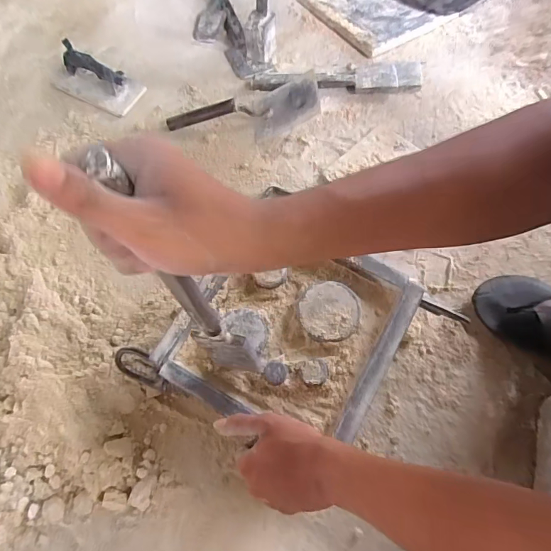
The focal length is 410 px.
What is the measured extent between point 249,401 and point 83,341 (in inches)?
10.72

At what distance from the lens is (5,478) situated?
0.51m

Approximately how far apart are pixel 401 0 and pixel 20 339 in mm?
956

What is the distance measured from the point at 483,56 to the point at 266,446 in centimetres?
85.8

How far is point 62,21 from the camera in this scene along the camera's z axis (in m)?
0.87

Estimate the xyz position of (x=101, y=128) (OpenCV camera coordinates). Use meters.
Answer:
(-0.322, -0.272, 0.762)

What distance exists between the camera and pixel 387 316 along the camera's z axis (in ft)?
1.60

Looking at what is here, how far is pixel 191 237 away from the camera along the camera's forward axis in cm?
21.7

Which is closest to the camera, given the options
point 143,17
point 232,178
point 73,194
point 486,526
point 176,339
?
point 73,194

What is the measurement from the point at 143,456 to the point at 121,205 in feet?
1.43

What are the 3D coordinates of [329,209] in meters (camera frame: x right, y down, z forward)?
(0.032, -0.039, 0.245)

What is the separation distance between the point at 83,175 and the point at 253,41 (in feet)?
2.33

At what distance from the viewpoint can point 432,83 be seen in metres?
0.80

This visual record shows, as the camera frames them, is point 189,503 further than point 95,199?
Yes

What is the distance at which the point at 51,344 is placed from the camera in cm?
56.5

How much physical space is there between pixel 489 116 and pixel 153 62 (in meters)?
0.67

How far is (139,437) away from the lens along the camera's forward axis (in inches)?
21.45

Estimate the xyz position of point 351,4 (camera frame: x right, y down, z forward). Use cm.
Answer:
(16.2, -57.5, 87.6)

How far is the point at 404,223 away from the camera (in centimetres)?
26.4

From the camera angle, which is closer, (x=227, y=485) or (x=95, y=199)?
(x=95, y=199)

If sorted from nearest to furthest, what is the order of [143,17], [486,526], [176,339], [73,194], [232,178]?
[73,194]
[486,526]
[176,339]
[232,178]
[143,17]

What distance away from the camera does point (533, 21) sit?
0.87 m
